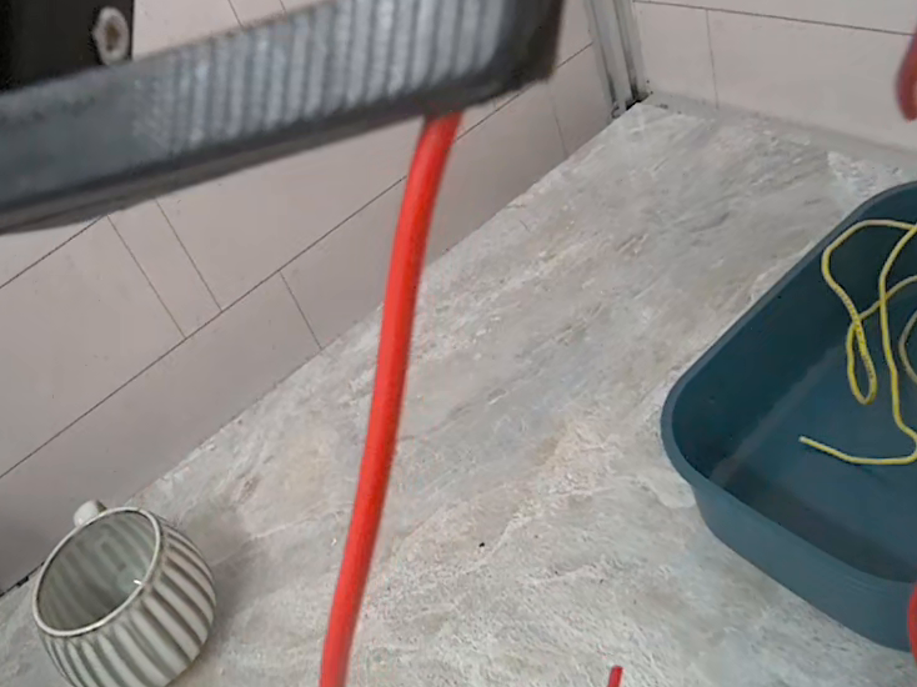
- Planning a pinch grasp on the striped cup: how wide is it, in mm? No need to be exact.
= 111
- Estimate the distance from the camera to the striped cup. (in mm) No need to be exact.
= 473
